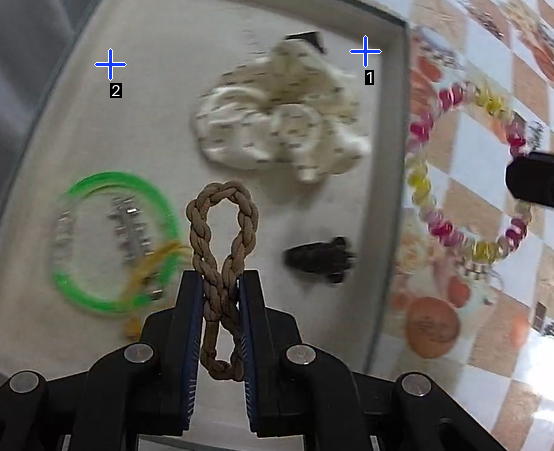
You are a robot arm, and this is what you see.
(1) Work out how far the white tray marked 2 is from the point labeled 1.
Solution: 0.189 m
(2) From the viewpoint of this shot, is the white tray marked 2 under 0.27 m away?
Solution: yep
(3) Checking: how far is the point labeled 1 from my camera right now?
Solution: 0.260 m
